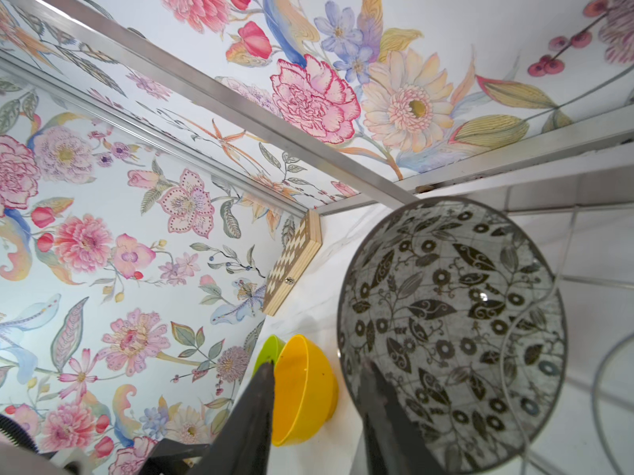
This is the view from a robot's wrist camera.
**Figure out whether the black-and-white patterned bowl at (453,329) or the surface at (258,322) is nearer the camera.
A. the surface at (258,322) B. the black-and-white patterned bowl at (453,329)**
B

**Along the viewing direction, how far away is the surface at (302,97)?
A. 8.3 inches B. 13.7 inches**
B

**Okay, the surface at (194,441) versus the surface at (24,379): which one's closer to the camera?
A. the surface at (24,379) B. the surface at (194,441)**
A

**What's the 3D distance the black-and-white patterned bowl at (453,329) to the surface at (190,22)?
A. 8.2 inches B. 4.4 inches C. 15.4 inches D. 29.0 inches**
C

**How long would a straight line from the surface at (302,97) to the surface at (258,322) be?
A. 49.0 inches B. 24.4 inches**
B

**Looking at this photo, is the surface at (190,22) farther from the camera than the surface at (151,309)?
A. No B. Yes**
A

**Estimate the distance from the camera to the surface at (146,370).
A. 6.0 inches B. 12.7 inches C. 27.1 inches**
C

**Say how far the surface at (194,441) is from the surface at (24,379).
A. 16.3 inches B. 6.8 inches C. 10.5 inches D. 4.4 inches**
A

